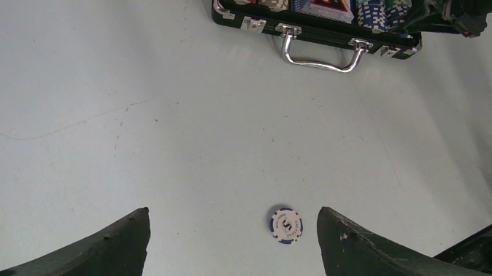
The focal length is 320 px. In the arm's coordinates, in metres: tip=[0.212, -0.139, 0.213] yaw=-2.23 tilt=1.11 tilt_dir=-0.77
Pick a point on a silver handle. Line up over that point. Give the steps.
Silver handle: pixel (290, 30)
Spot straight below the gripper: (191, 233)
Gap right in the picture: about 0.112 m
Gap up in the picture: about 0.250 m
Picture right, in the arm's axes = (cos(yaw), sin(yaw)) = (cos(-2.23), sin(-2.23)) = (-0.612, -0.790)
Picture up, in the arm's axes = (-sin(yaw), cos(yaw)) = (0.790, -0.612)
Move = gap right * picture right + gap up * picture up = 0.112 * (-0.612, -0.790) + 0.250 * (0.790, -0.612) = (0.129, -0.241) m
New position = tip + move = (0.212, -0.139) + (0.129, -0.241) = (0.341, -0.380) m
Length of the move = sqrt(0.129^2 + (-0.241)^2) = 0.273 m
Lined up before the move (within 0.02 m)? 0.273 >= 0.02, so no
